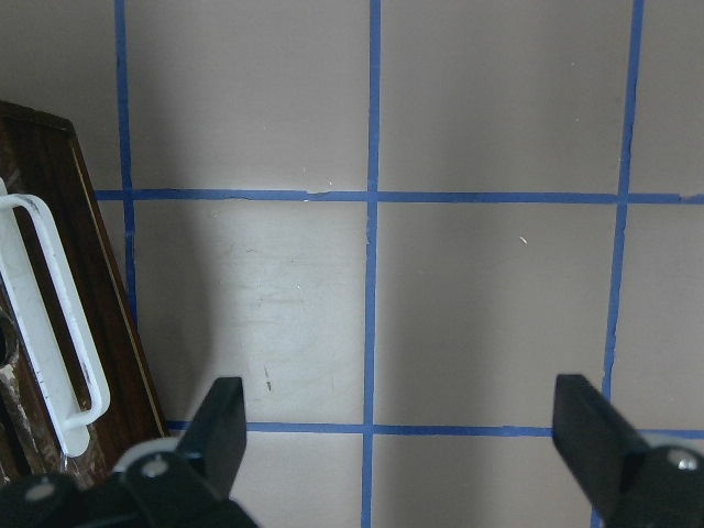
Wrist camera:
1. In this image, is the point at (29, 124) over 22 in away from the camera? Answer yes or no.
No
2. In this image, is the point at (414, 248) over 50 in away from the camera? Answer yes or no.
No
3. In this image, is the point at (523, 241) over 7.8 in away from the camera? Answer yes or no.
Yes
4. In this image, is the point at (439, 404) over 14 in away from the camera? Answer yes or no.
Yes
